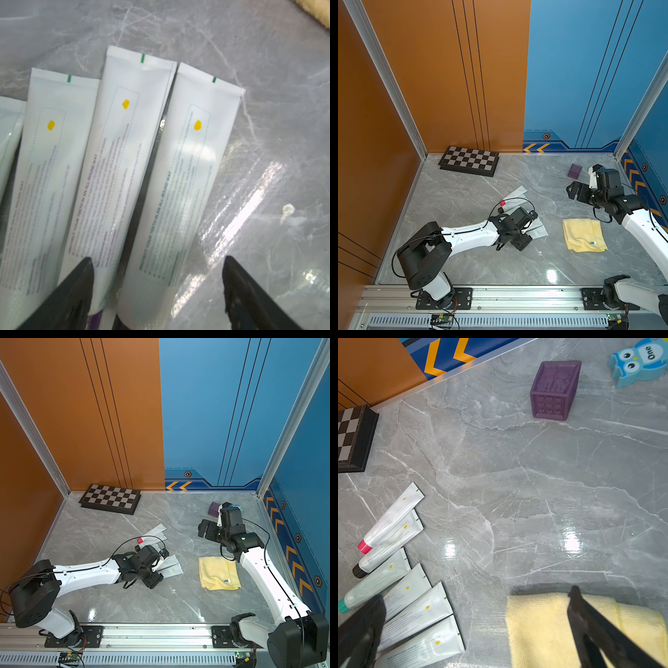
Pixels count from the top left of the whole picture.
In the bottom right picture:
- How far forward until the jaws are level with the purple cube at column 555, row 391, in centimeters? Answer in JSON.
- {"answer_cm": 24.1}
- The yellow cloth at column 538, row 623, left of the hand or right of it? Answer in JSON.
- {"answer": "right"}
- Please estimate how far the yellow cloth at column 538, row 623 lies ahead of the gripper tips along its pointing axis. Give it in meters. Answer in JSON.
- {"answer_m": 0.081}
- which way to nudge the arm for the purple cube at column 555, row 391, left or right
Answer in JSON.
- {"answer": "right"}
